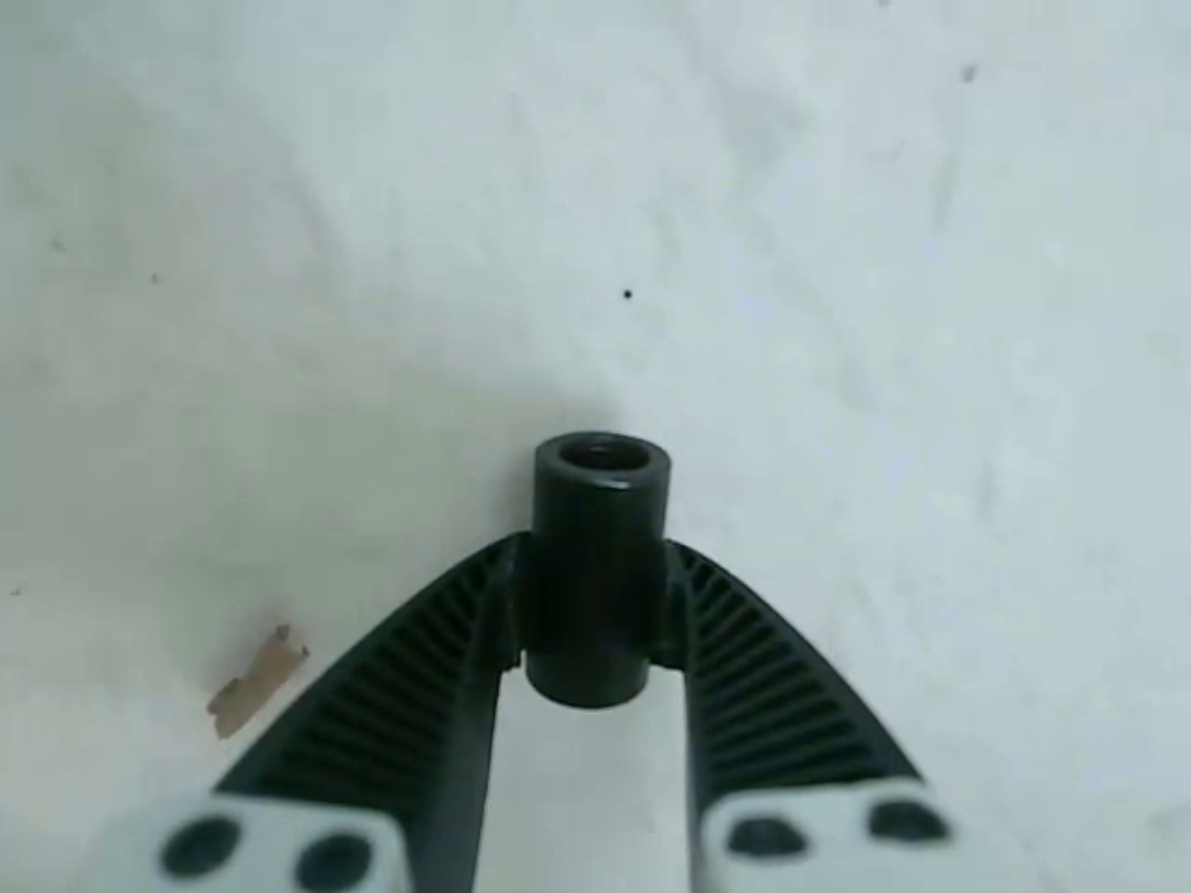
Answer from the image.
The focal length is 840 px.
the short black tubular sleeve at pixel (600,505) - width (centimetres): 2.0
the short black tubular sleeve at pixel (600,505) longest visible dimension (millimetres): 40
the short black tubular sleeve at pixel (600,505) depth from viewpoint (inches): 4.3
